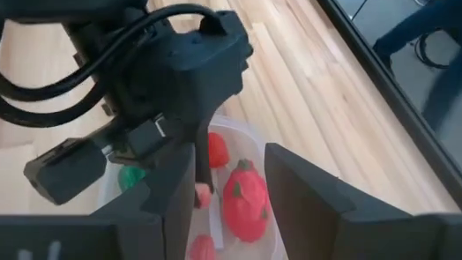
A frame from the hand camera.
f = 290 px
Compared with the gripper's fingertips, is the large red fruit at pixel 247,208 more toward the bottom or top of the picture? bottom
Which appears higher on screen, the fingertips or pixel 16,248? the fingertips
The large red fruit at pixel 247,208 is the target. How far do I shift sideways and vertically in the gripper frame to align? right by 2.6 centimetres, down by 12.8 centimetres
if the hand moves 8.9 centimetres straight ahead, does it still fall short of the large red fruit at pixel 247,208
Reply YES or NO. YES
